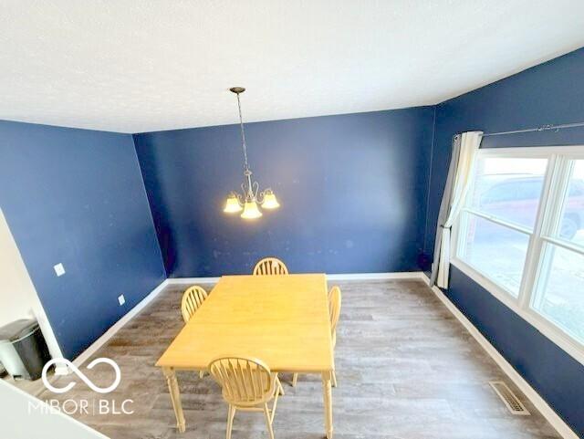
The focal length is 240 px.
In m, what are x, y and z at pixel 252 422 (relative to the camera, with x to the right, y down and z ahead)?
(-0.32, 1.65, 1.94)

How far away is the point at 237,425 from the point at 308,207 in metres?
2.69

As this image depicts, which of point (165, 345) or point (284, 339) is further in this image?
point (165, 345)

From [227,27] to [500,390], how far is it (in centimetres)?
324

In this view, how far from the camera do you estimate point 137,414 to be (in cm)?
205

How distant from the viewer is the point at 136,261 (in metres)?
3.65

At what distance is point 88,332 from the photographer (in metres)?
2.83

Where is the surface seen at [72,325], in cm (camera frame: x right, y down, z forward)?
(-245, 118, 265)

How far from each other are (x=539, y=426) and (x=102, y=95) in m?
4.06

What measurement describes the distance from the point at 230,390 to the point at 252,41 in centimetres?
210

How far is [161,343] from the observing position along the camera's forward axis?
2.89m

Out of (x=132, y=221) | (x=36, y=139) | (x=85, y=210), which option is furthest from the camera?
(x=132, y=221)

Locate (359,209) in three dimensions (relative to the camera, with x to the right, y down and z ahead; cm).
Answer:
(104, -16, 368)

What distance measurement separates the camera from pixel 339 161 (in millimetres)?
3541

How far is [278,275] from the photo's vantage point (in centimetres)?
277

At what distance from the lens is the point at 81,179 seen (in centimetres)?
290

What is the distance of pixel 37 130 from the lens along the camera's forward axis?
96.3 inches

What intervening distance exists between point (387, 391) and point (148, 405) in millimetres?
2136

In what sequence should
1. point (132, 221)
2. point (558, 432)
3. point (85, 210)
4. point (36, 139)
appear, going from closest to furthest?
point (558, 432)
point (36, 139)
point (85, 210)
point (132, 221)

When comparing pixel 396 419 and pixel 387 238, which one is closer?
pixel 396 419

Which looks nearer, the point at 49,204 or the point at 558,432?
the point at 558,432

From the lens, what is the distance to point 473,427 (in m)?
1.79

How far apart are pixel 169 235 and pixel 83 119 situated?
2106 millimetres
